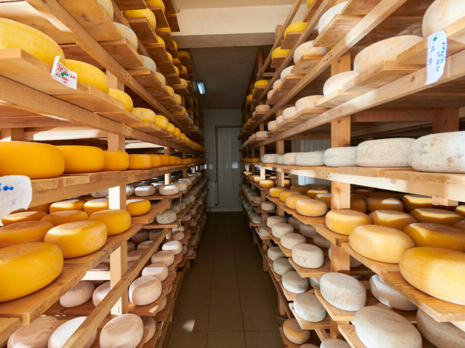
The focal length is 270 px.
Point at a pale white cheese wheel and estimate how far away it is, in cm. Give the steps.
Position in the image: (383, 51)
Endpoints: (353, 64), (421, 36)
Span in pixels = √((421 − 353)² + (64 − 36)²) = 74 px
True span ≈ 24.7 cm
Distance from the camera = focal length × true span / span in pixels = 270 × 24.7 / 74 = 90.1 cm
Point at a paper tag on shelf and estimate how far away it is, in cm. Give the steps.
Position in the image: (436, 56)
Endpoints: (433, 82), (439, 30)
Span in pixels = √((439 − 433)² + (82 − 30)²) = 52 px
True span ≈ 12.6 cm
Distance from the camera = focal length × true span / span in pixels = 270 × 12.6 / 52 = 65.4 cm
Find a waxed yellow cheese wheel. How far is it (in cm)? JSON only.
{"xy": [14, 271], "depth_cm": 66.1}
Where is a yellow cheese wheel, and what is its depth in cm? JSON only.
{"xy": [6, 37], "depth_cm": 63.2}
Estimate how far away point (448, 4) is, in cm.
67.8
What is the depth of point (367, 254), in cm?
94.7
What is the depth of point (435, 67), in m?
0.652
